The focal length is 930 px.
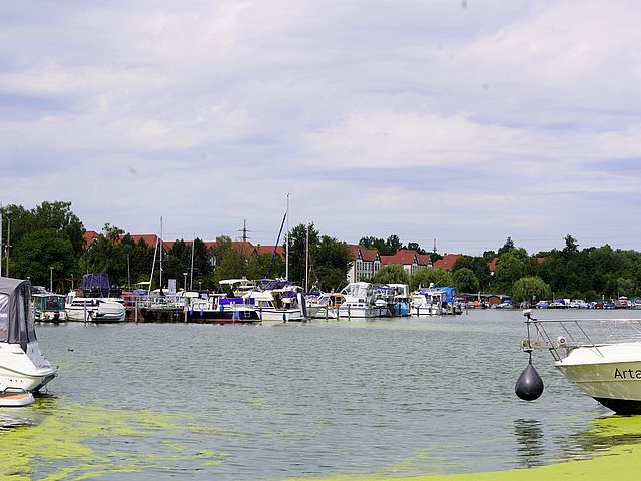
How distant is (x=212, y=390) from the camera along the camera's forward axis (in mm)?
35326

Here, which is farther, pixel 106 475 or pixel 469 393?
pixel 469 393

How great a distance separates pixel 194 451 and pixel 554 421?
35.9 ft

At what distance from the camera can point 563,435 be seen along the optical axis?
24183 mm

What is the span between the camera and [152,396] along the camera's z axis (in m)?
32.8

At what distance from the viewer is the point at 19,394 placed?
23015 millimetres

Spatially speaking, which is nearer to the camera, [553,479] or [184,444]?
[553,479]

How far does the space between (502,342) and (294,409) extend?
45.6 meters

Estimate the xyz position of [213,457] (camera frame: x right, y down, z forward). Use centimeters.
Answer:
(-242, 491, 2116)

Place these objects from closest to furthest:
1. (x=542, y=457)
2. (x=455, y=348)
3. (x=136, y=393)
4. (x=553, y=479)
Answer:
(x=553, y=479) < (x=542, y=457) < (x=136, y=393) < (x=455, y=348)

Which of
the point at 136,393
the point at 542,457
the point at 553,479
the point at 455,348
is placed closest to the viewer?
the point at 553,479

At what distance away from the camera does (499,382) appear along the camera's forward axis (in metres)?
39.1

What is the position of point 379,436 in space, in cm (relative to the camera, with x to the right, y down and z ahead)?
(155, 517, 2468)

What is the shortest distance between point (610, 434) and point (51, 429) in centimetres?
1422

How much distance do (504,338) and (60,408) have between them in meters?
57.2

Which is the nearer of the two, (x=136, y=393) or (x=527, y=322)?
(x=527, y=322)

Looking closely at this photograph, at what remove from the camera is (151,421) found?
2643 centimetres

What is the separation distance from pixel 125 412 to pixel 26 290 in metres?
5.26

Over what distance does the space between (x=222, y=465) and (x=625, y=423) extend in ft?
37.3

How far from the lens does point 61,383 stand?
35.6m

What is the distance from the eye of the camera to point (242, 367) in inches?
1841

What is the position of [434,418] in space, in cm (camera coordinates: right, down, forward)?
(344, 538, 2828)

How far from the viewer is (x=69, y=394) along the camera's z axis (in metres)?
32.0
